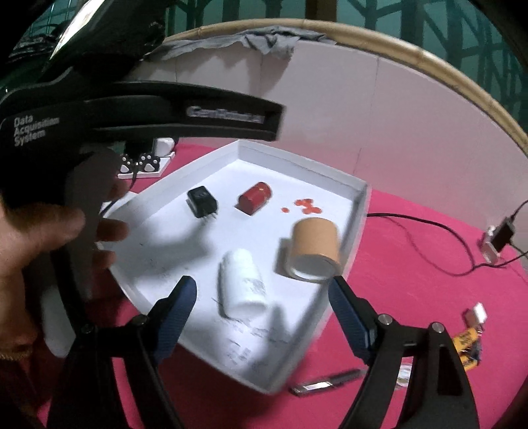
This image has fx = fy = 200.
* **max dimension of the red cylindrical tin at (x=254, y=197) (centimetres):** 5
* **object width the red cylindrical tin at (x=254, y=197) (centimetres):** 3
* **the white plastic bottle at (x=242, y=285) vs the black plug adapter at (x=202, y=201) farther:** black plug adapter
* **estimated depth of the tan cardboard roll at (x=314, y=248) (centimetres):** 17
